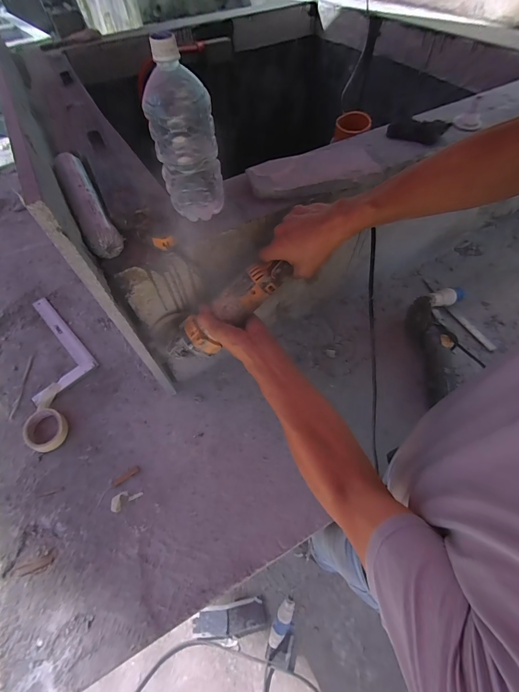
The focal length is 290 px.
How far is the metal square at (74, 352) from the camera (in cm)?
83.4
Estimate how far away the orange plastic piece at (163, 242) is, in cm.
45.0
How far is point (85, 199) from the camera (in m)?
0.47
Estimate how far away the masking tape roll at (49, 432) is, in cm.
68.4
